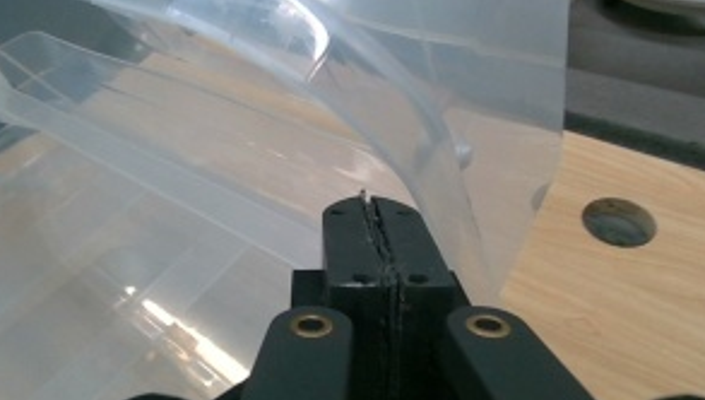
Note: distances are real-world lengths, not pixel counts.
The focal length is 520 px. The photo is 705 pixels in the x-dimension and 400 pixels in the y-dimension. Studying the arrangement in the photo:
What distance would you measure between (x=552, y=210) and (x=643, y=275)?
0.08 metres

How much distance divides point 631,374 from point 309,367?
31.0 cm

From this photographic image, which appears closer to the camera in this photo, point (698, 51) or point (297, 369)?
point (297, 369)

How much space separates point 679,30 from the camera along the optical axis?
166.1cm

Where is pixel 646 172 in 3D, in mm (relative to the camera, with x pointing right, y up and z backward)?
(232, 22, -428)

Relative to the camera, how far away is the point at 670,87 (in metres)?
1.47

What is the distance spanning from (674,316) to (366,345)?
32.5 cm

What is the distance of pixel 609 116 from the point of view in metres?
1.41

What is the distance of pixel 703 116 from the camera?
4.507 feet

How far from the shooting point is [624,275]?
0.36 meters

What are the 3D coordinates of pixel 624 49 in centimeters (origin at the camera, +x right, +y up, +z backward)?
(81.1, 45.0, -161.7)

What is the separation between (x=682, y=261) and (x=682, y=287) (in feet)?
0.08

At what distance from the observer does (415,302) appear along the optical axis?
8.1 cm

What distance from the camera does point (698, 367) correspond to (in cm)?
31.1

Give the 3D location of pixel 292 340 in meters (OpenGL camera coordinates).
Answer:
(-0.008, -0.019, -0.070)

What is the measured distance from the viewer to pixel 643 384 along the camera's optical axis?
0.31 metres

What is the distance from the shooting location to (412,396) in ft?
0.28

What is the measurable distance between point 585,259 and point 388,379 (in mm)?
329

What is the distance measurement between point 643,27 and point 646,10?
108mm
